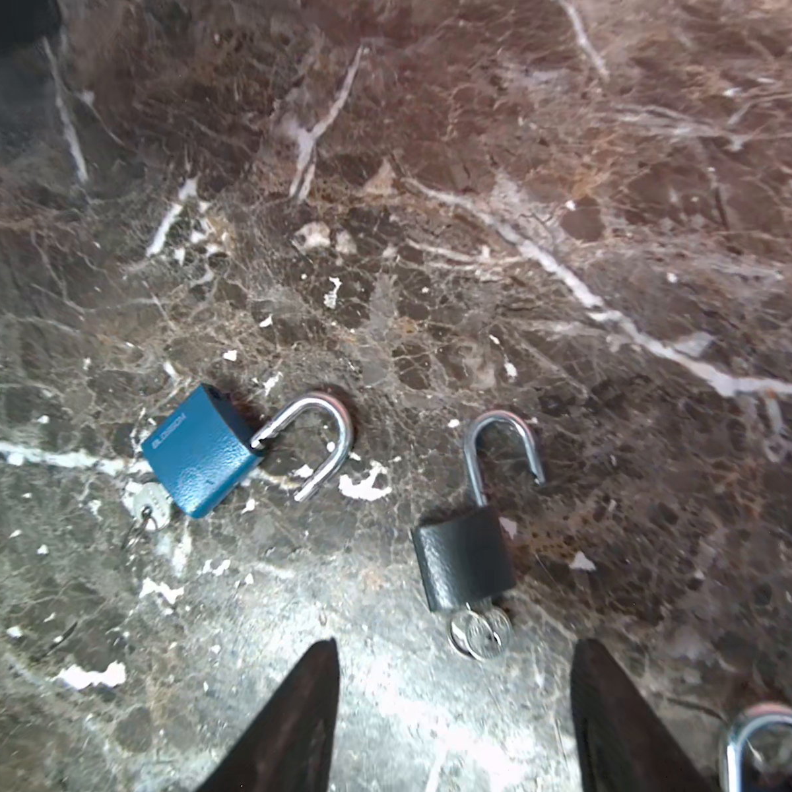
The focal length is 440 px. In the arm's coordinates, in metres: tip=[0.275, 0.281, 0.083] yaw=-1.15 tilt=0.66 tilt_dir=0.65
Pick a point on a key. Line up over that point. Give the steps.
Key: pixel (480, 634)
Going straight down, the gripper lands at: (476, 601)
Offset right in the picture ≈ -0.001 m
Offset up in the picture ≈ -0.014 m
Picture right, in the arm's axes = (cos(yaw), sin(yaw)) = (cos(-1.15), sin(-1.15)) = (0.408, -0.913)
Picture up, in the arm's axes = (-sin(yaw), cos(yaw)) = (0.913, 0.408)
Move = offset right * picture right + offset up * picture up = -0.001 * (0.408, -0.913) + (-0.014) * (0.913, 0.408) = (-0.013, -0.005) m
Target = tip + move = (0.275, 0.281) + (-0.013, -0.005) = (0.262, 0.276) m
Length of the move = sqrt((-0.013)^2 + (-0.005)^2) = 0.014 m
Already lined up (within 0.02 m)? 0.014 < 0.02, so yes
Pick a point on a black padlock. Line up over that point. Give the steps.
Black padlock: pixel (463, 558)
Going straight down, the gripper lands at: (476, 601)
Offset right in the picture ≈ -0.004 m
Offset up in the picture ≈ 0.013 m
Picture right, in the arm's axes = (cos(yaw), sin(yaw)) = (cos(-1.15), sin(-1.15)) = (0.408, -0.913)
Picture up, in the arm's axes = (-sin(yaw), cos(yaw)) = (0.913, 0.408)
Move = offset right * picture right + offset up * picture up = -0.004 * (0.408, -0.913) + 0.013 * (0.913, 0.408) = (0.010, 0.009) m
Target = tip + move = (0.275, 0.281) + (0.010, 0.009) = (0.285, 0.290) m
Length of the move = sqrt(0.010^2 + 0.009^2) = 0.013 m
Already lined up (within 0.02 m)? 0.013 < 0.02, so yes
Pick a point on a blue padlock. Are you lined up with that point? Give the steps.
Blue padlock: pixel (202, 449)
Going straight down, the gripper lands at: (476, 601)
Offset right in the picture ≈ -0.105 m
Offset up in the picture ≈ 0.050 m
Picture right, in the arm's axes = (cos(yaw), sin(yaw)) = (cos(-1.15), sin(-1.15)) = (0.408, -0.913)
Picture up, in the arm's axes = (-sin(yaw), cos(yaw)) = (0.913, 0.408)
Move = offset right * picture right + offset up * picture up = -0.105 * (0.408, -0.913) + 0.050 * (0.913, 0.408) = (0.003, 0.116) m
Target = tip + move = (0.275, 0.281) + (0.003, 0.116) = (0.278, 0.397) m
Length of the move = sqrt(0.003^2 + 0.116^2) = 0.116 m
Lined up (within 0.02 m)? 0.116 >= 0.02, so no
